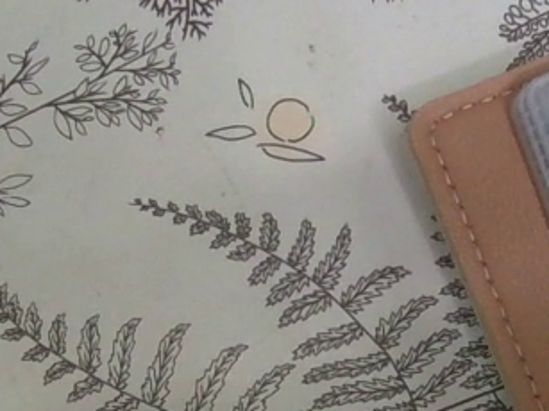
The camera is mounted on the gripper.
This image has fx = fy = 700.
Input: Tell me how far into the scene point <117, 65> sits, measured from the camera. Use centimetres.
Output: Approx. 11.9cm
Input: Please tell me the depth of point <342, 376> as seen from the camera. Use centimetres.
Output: Approx. 10.6cm
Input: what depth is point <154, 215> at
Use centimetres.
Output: Approx. 11.5cm
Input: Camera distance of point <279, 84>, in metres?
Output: Approx. 0.113m
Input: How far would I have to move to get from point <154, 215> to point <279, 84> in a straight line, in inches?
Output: Approx. 1.1in
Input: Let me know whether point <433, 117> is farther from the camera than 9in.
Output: No
